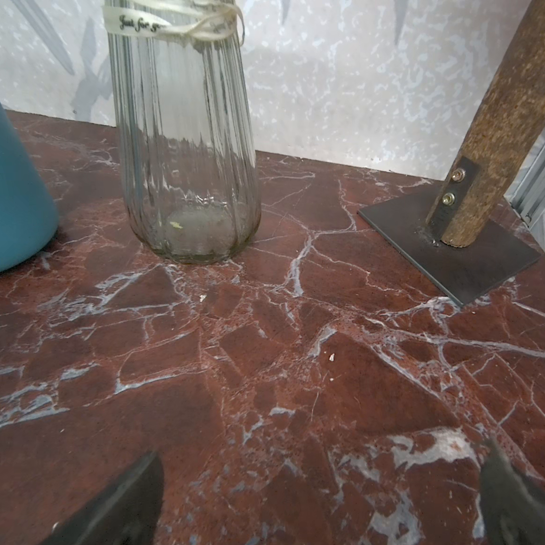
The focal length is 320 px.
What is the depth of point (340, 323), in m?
0.240
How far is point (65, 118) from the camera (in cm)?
39.8
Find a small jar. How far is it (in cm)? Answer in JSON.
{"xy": [180, 98], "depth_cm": 18.0}
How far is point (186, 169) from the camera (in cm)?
20.8
